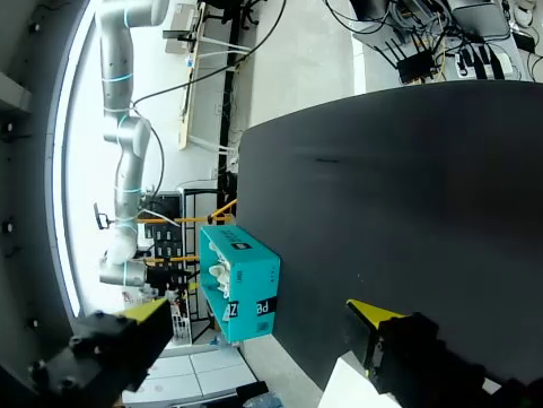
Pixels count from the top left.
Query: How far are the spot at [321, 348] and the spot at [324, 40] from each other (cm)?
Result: 199.0 centimeters.
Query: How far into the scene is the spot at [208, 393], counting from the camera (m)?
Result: 2.214 meters.
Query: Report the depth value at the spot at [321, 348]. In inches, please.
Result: 19.8 inches.
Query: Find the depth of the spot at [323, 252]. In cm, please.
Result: 52.2 centimeters.
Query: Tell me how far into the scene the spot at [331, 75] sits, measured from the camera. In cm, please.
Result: 153.7 centimeters.
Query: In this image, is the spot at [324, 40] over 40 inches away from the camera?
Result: Yes.
